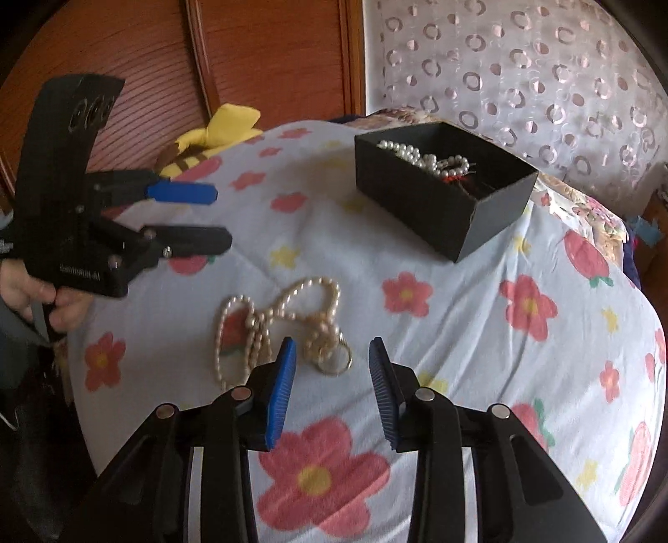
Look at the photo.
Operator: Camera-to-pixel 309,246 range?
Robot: About 19.5 cm.
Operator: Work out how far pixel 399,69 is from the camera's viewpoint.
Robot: 146.2 cm or so.
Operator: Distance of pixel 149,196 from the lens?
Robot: Somewhere near 15.7 cm.
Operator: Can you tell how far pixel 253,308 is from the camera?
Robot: Roughly 16.1 cm.
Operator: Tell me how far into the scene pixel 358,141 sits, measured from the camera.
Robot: Depth: 19.7 cm.
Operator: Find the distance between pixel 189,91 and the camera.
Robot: Roughly 54.5 cm from the viewpoint.
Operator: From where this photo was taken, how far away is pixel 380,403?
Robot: 9.3 cm, roughly.
